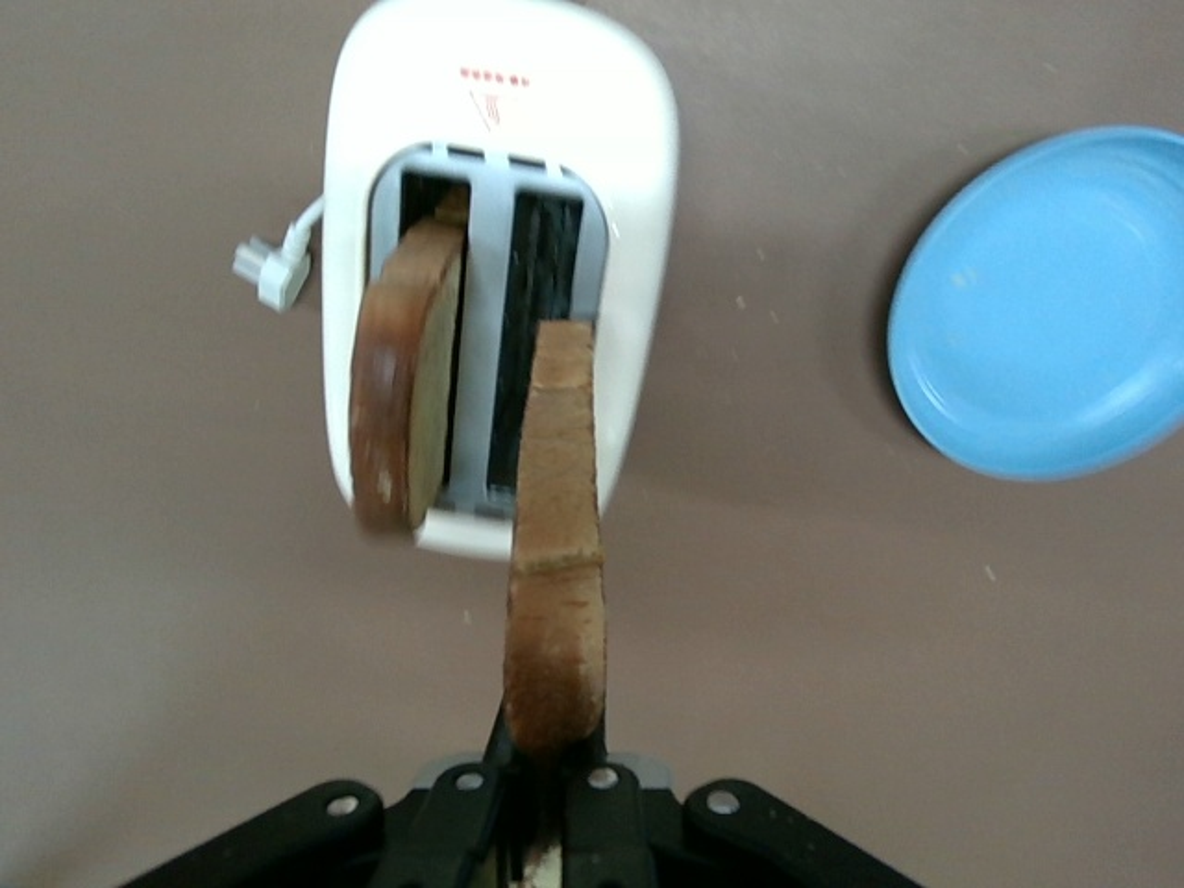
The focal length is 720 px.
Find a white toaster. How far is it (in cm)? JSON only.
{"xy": [629, 224], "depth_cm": 25.9}
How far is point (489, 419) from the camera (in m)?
0.296
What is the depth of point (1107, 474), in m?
0.465
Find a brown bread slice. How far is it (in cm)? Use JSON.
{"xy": [555, 555], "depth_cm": 12.8}
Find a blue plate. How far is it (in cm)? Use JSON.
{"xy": [1046, 306], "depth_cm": 41.1}
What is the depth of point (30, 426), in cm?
48.6
